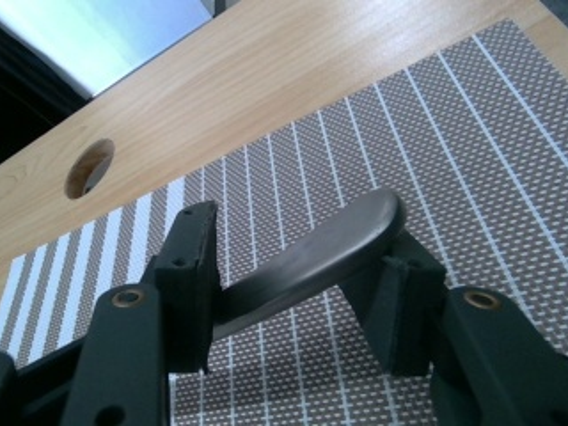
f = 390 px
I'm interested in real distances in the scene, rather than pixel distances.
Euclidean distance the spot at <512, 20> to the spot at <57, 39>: 186.9 cm
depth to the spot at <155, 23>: 153.0 cm
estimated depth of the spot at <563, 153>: 11.8 cm
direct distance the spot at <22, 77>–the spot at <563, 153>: 201.1 cm
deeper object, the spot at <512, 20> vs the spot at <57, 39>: The spot at <57, 39>
